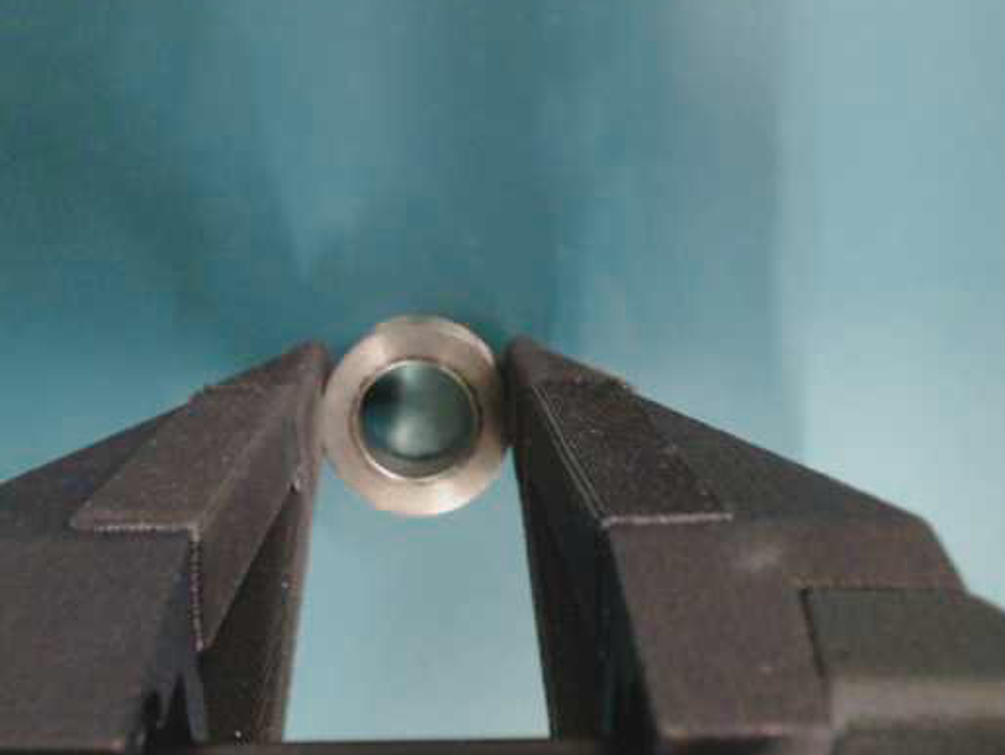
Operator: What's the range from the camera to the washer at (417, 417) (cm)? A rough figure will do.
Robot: 16 cm
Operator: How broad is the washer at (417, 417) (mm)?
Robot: 22 mm
